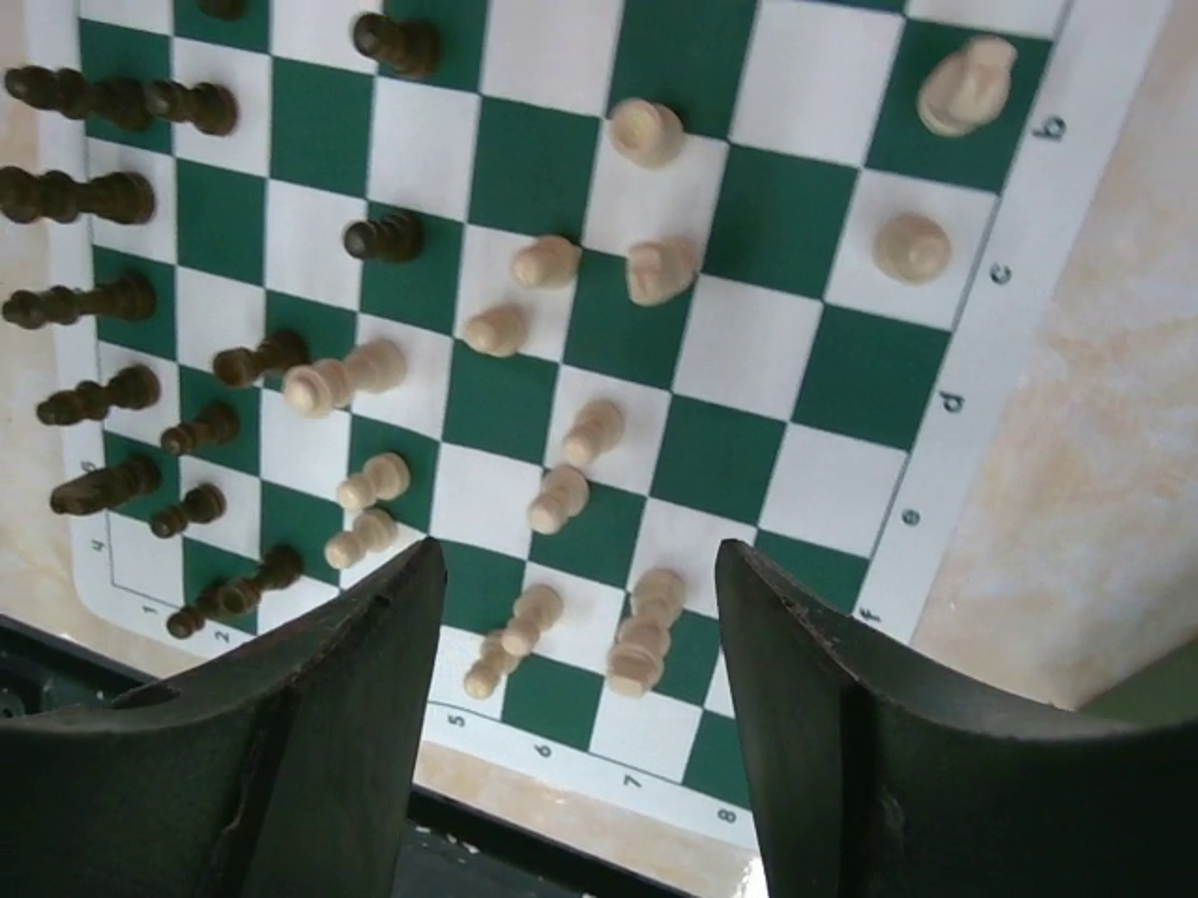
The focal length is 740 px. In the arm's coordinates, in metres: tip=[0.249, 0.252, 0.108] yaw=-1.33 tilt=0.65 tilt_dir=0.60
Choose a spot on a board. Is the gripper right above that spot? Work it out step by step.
Board: pixel (809, 401)
Spot straight below the gripper: (660, 441)
Gap right in the picture ~ 0.045 m
Gap up in the picture ~ 0.017 m
Picture right, in the arm's axes = (cos(yaw), sin(yaw)) = (cos(-1.33), sin(-1.33)) = (0.238, -0.971)
Picture up, in the arm's axes = (-sin(yaw), cos(yaw)) = (0.971, 0.238)
Move = gap right * picture right + gap up * picture up = 0.045 * (0.238, -0.971) + 0.017 * (0.971, 0.238) = (0.027, -0.040) m
New position = tip + move = (0.249, 0.252) + (0.027, -0.040) = (0.276, 0.212) m
Distance to move = sqrt(0.027**2 + (-0.040)**2) = 0.048 m
Lined up (within 0.02 m)? 0.048 >= 0.02, so no
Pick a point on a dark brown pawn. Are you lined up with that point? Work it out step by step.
Dark brown pawn: pixel (285, 350)
Spot straight below the gripper: (660, 441)
Gap right in the picture ~ -0.130 m
Gap up in the picture ~ 0.026 m
Picture right, in the arm's axes = (cos(yaw), sin(yaw)) = (cos(-1.33), sin(-1.33)) = (0.238, -0.971)
Picture up, in the arm's axes = (-sin(yaw), cos(yaw)) = (0.971, 0.238)
Move = gap right * picture right + gap up * picture up = -0.130 * (0.238, -0.971) + 0.026 * (0.971, 0.238) = (-0.006, 0.132) m
New position = tip + move = (0.249, 0.252) + (-0.006, 0.132) = (0.243, 0.384) m
Distance to move = sqrt((-0.006)**2 + 0.132**2) = 0.132 m
Lined up (within 0.02 m)? 0.132 >= 0.02, so no
